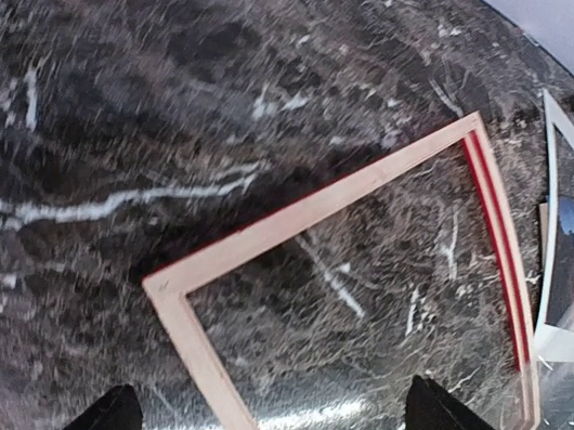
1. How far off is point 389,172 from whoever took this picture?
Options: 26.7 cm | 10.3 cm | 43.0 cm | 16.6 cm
26.7 cm
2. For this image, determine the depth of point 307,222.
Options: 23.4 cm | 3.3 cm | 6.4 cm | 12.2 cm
23.4 cm
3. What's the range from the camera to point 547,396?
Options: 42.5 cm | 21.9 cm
42.5 cm
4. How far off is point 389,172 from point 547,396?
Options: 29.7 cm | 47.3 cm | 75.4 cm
47.3 cm
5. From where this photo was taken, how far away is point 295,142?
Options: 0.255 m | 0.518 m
0.255 m
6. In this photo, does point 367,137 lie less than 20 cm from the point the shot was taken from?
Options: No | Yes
No
